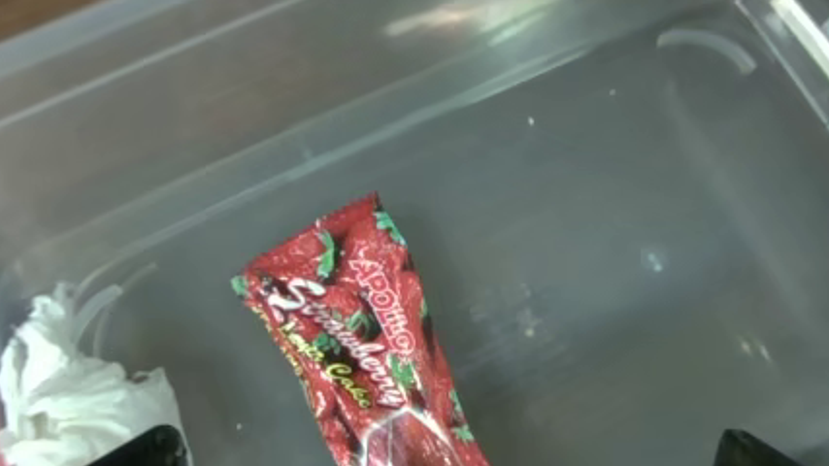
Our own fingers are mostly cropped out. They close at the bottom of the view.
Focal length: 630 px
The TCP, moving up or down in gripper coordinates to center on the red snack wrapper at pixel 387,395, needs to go 6 cm down.
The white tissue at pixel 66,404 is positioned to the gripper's left.
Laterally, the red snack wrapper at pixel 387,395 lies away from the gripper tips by 2 cm to the left.
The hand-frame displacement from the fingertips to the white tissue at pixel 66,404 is 11 cm to the left, 5 cm down and 7 cm forward.
